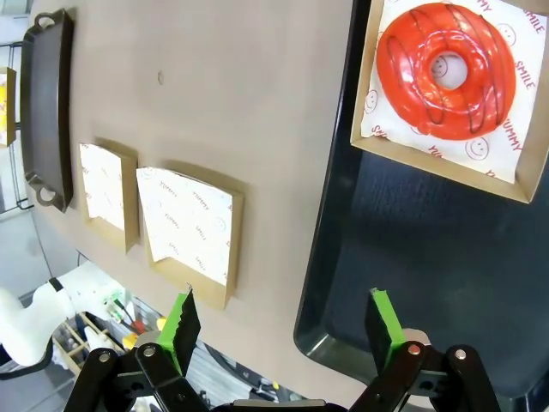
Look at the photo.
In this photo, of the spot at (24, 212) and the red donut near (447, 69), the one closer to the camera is the red donut near (447, 69).
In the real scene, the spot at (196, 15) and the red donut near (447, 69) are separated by 9.8 inches, point to point.
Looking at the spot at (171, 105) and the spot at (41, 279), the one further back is the spot at (41, 279).
